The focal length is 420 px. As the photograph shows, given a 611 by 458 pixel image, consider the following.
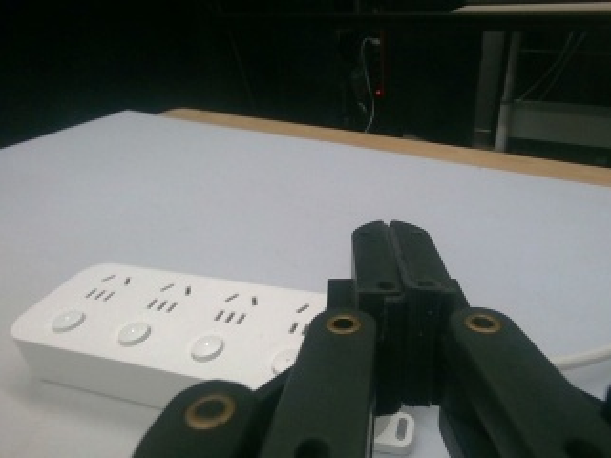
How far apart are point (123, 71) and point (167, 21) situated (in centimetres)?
27.7

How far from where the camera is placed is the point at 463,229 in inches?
13.28

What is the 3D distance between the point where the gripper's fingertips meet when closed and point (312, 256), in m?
0.211

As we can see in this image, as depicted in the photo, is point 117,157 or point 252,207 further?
point 117,157

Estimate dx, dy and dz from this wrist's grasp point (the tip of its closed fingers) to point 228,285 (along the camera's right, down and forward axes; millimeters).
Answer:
(-64, 25, 138)

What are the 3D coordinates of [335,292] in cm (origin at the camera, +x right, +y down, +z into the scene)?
(0.7, 1.4, 9.2)

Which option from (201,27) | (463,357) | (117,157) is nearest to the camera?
(463,357)

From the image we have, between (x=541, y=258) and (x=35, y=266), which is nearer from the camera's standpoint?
(x=541, y=258)

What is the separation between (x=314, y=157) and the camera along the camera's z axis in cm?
49.6

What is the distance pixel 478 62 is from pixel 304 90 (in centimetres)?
79.2

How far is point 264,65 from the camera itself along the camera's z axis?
5.231ft

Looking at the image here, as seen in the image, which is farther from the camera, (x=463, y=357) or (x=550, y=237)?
(x=550, y=237)

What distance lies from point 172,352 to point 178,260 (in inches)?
5.36

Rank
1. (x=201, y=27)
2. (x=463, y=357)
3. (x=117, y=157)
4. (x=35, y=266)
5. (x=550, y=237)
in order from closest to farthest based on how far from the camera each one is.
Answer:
1. (x=463, y=357)
2. (x=550, y=237)
3. (x=35, y=266)
4. (x=117, y=157)
5. (x=201, y=27)

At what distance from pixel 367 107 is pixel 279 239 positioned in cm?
187.2

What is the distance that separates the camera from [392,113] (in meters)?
2.080

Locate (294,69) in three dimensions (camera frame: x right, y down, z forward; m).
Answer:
(-0.038, -0.625, 1.633)

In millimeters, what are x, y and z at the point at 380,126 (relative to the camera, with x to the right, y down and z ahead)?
(393, -529, 2123)

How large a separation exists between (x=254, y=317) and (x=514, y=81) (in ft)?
6.159

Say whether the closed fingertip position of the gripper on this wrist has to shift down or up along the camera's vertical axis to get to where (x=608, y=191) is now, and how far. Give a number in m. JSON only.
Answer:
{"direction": "up", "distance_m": 0.044}

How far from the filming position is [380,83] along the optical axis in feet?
6.591

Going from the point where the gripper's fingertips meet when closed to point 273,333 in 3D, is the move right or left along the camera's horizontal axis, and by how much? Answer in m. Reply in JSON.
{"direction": "left", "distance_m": 0.034}

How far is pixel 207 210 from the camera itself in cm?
40.1

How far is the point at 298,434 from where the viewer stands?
1.98 inches

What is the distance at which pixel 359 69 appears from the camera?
198.4 centimetres

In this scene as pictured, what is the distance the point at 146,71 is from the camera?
3.924ft

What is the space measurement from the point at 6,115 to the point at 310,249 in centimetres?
76.1
